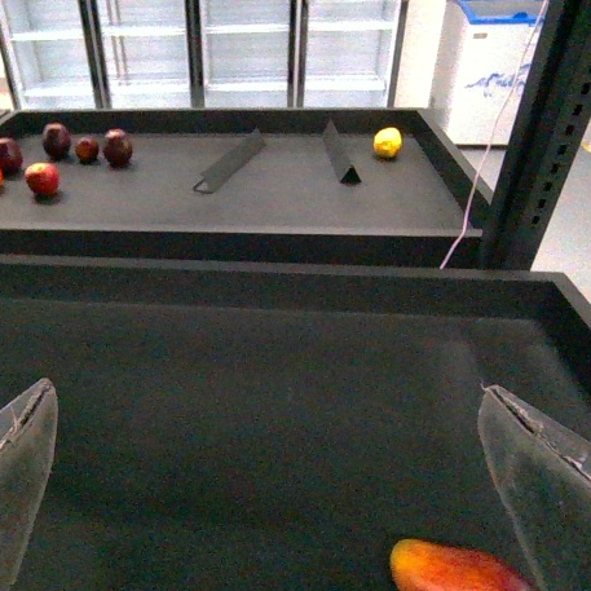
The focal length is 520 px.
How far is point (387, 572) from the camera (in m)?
0.47
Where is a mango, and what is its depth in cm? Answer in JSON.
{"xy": [458, 568], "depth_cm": 43.1}
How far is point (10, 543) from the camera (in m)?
0.08
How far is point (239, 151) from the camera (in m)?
1.37
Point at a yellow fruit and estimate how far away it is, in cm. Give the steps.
Pixel: (387, 141)
Endpoints: (387, 127), (387, 159)
Apparent size = 159 - 127 = 32 px
Actual size ≈ 8.4 cm
Distance = focal length × actual size / apparent size = 520 × 8.4 / 32 = 136.5 cm
